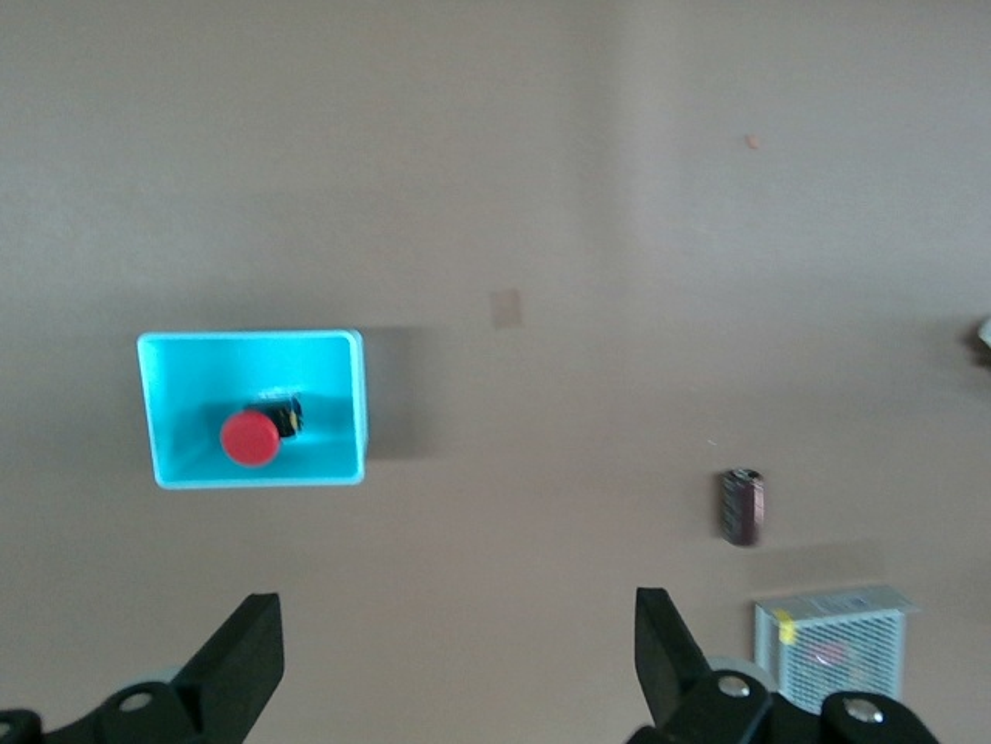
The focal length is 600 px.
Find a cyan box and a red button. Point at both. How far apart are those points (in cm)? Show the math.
Cyan box: pixel (202, 378), depth ~ 47.4 cm
Red button: pixel (250, 434), depth ~ 40.8 cm
Difference in the image plane ~ 7.6 cm
Depth difference = 47.4 - 40.8 = 6.6 cm
Distance = sqrt(difference in the image plane**2 + depth difference**2) = sqrt(7.6**2 + 6.6**2) = 10.1 cm
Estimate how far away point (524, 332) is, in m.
0.49
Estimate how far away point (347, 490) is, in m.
0.51
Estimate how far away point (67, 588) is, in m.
0.51
